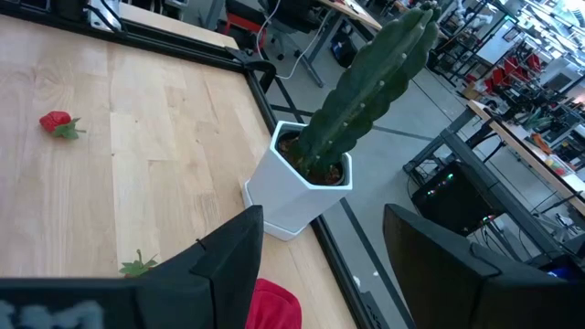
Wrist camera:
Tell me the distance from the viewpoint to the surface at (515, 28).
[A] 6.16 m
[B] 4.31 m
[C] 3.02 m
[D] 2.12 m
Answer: B
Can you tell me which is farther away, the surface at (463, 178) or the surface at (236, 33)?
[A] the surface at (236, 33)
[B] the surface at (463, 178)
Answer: A
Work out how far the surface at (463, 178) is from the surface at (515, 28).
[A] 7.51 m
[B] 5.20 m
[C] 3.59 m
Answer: C
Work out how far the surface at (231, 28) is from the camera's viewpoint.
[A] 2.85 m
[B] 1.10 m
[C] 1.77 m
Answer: A
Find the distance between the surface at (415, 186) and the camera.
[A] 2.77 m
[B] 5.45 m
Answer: A
